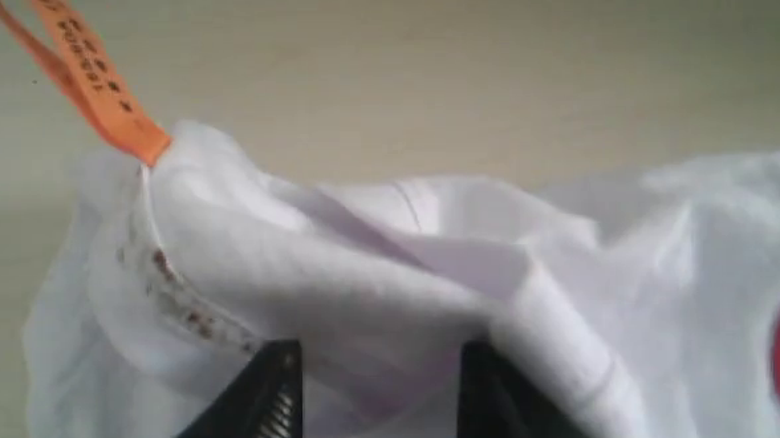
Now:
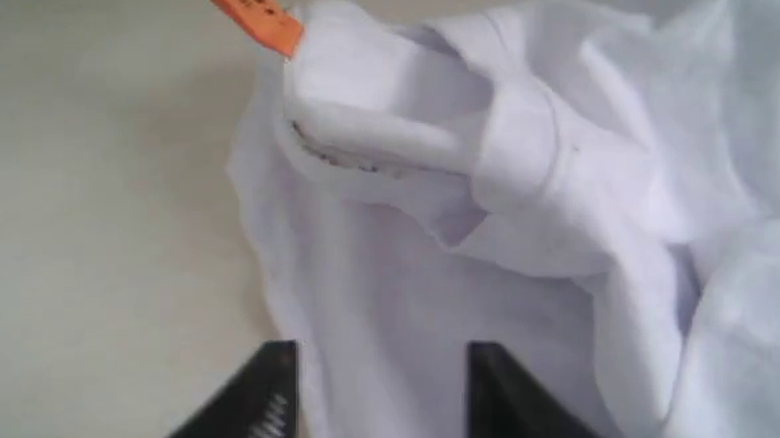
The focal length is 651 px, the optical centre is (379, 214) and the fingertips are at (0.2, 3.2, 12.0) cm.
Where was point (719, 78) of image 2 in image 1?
[680, 315]
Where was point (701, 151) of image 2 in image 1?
[658, 404]
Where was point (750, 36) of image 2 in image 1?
[716, 266]
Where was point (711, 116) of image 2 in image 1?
[670, 361]
